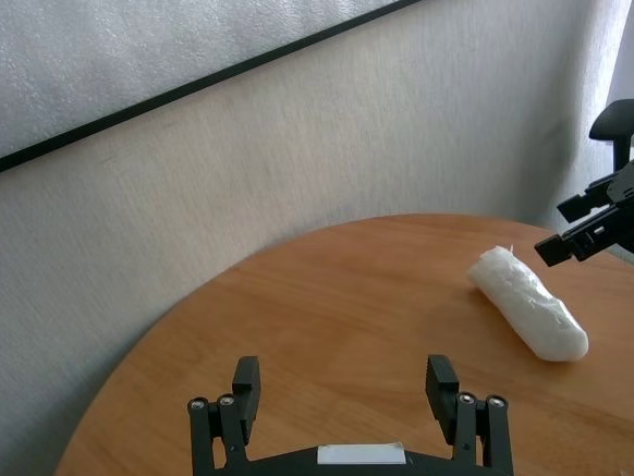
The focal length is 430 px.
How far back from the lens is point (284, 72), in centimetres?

About 57.5 centimetres from the camera.

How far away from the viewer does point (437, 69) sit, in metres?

Roughly 0.759 metres from the viewpoint.

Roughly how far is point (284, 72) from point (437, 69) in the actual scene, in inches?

I get 12.8 inches.

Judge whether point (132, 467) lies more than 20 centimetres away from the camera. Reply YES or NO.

YES

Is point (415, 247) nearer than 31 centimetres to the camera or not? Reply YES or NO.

NO

